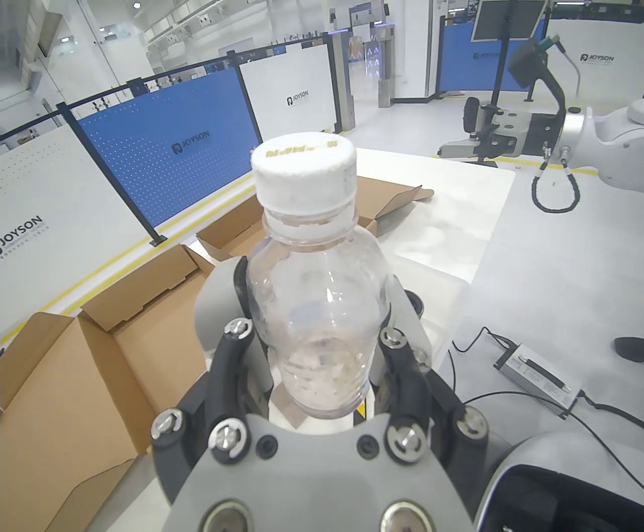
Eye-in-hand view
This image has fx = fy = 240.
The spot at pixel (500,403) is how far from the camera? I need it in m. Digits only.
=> 0.86
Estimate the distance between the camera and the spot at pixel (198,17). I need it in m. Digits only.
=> 2.60
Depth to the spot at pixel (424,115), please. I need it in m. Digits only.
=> 3.31
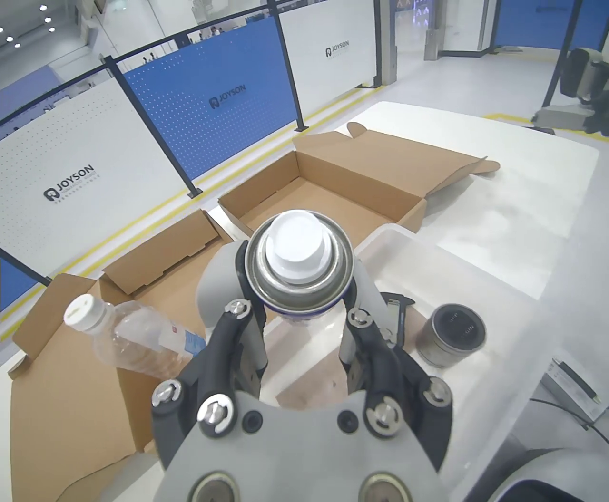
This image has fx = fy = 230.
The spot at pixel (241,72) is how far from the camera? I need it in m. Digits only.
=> 2.01
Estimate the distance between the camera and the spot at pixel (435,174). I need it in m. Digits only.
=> 0.39
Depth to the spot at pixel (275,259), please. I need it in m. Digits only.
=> 0.10
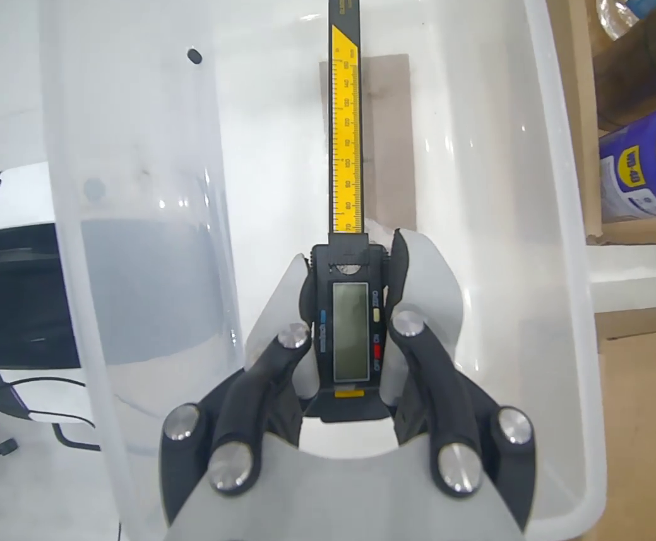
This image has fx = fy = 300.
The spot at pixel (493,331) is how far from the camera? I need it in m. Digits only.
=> 0.19
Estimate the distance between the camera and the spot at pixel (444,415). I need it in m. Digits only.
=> 0.06
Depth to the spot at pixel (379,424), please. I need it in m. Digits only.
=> 0.21
